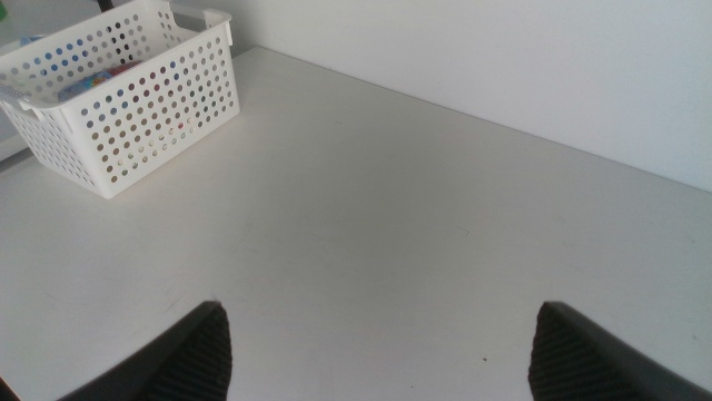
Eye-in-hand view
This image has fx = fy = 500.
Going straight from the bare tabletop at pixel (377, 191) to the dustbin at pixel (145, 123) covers 29.4 centimetres.
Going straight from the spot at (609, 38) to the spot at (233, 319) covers 50.2 centimetres.
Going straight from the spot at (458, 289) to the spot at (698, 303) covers 21.3 centimetres.
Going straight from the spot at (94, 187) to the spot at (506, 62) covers 53.9 centimetres.
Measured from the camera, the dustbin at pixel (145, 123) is 61.3 centimetres away.
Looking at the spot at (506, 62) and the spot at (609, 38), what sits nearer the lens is the spot at (609, 38).
